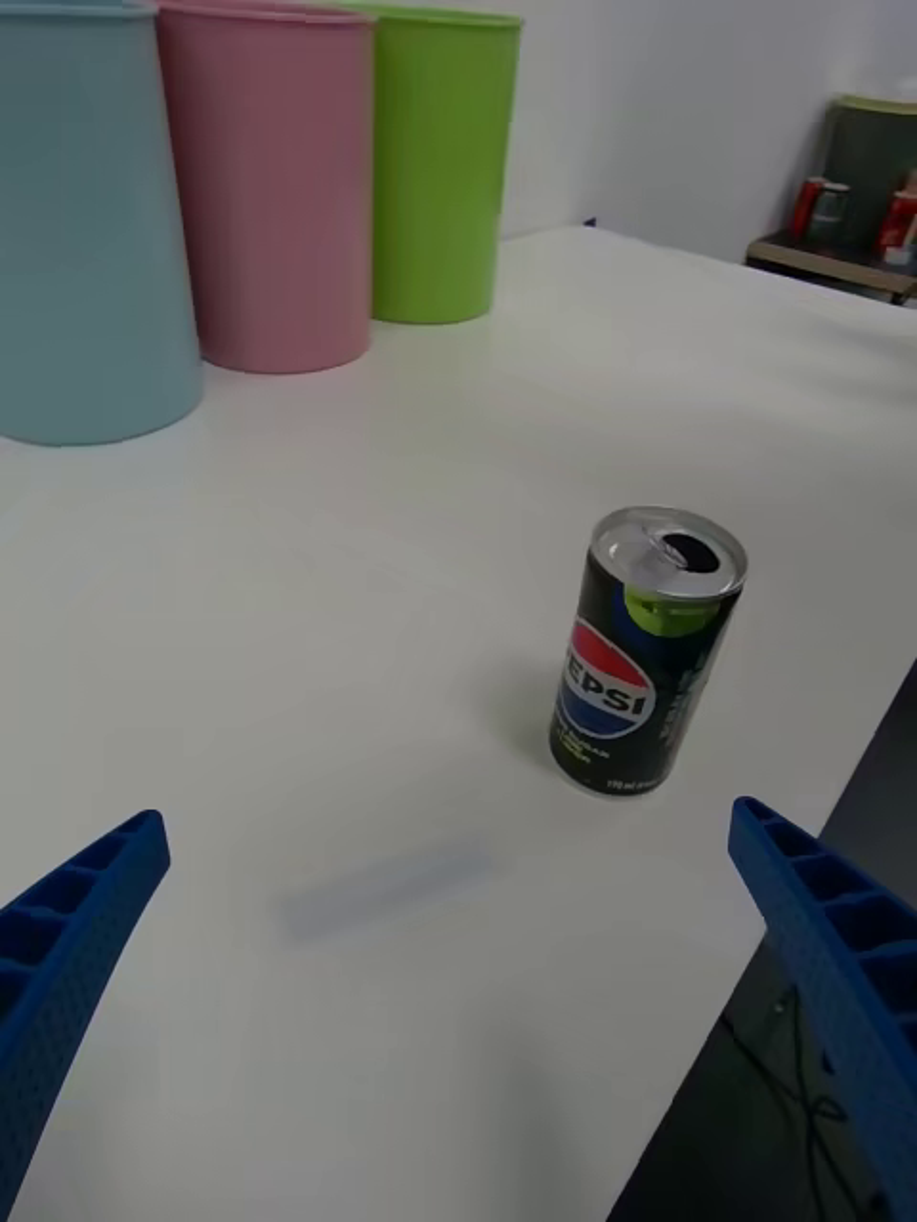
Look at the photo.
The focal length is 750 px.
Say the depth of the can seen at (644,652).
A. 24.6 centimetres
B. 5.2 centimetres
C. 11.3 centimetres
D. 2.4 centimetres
A. 24.6 centimetres
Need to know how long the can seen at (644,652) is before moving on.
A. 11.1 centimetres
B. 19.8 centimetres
A. 11.1 centimetres
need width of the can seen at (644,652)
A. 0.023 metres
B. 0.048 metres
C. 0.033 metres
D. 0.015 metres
B. 0.048 metres
